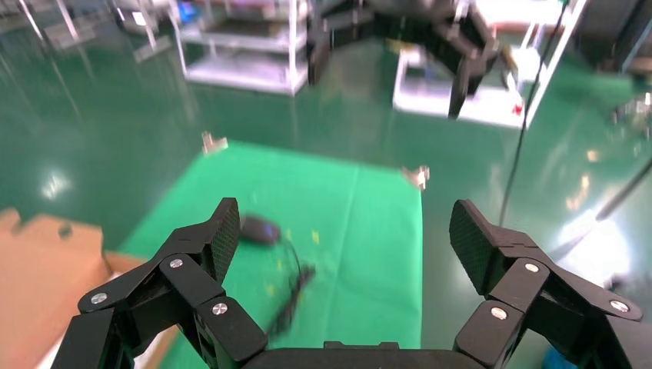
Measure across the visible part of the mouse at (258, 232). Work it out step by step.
Actual size ≈ 4.7 cm
Endpoints: (256, 243), (263, 219)
Size in pixels = √((263 - 256)² + (243 - 219)²) = 25 px
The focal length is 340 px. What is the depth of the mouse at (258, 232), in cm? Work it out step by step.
Depth = focal length · actual size / size in pixels = 340 · 4.7 / 25 = 63.9 cm
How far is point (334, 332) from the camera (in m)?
0.524
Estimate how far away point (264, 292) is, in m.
0.567
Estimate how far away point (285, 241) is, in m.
0.646
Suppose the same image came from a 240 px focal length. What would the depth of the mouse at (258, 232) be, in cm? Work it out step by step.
Depth = focal length · actual size / size in pixels = 240 · 4.7 / 25 = 45.1 cm
